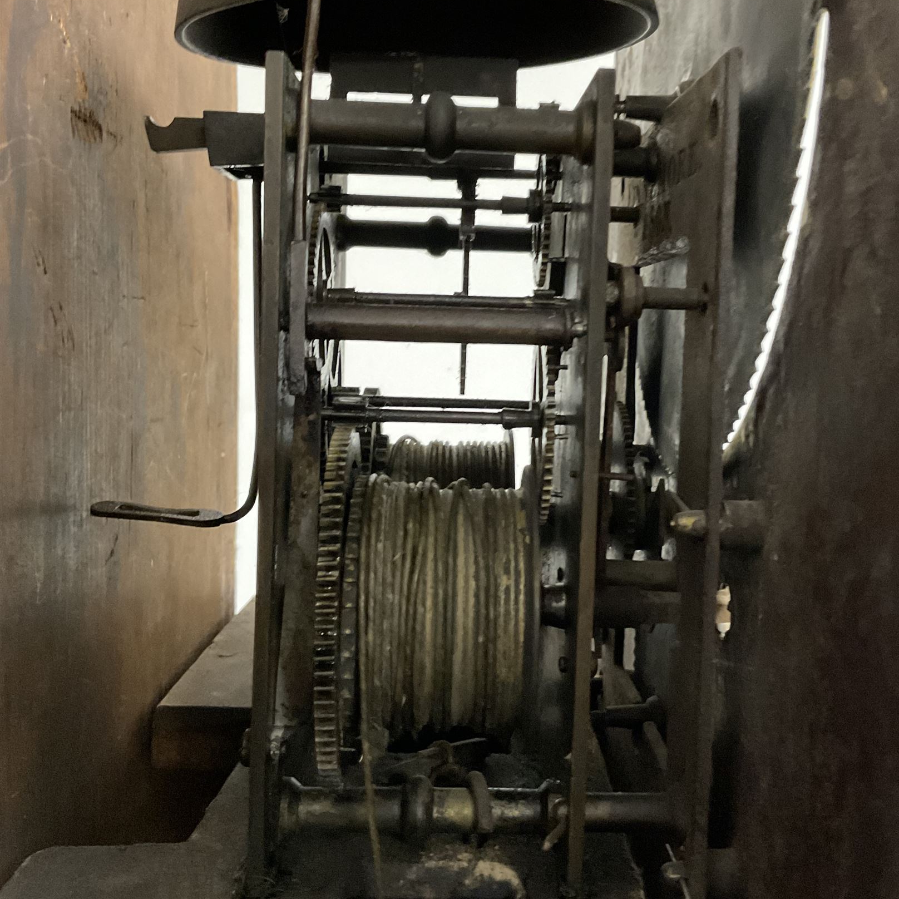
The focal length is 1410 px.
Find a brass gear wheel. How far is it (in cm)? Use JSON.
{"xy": [331, 604], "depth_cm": 27.7}
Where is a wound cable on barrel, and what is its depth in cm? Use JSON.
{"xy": [444, 606], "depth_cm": 28.7}
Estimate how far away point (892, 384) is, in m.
0.22
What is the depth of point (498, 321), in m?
0.26
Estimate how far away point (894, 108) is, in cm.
22.3
